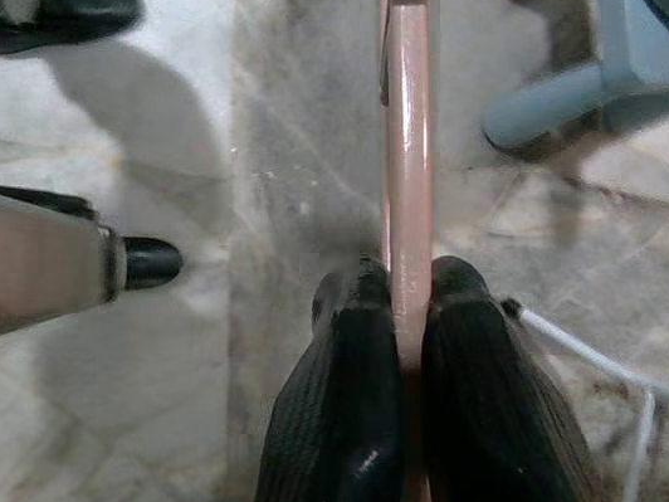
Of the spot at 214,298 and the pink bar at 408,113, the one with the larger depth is the spot at 214,298.
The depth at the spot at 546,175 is 81.5 centimeters.
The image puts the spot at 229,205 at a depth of 69.0 centimeters.
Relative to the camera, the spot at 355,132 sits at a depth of 72.5 centimeters.
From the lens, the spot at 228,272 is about 69.6 centimeters away.
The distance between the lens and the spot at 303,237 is 71.5 centimeters.
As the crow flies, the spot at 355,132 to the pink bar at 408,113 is 66.4 centimeters.
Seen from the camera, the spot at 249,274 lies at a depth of 70.2 centimeters.
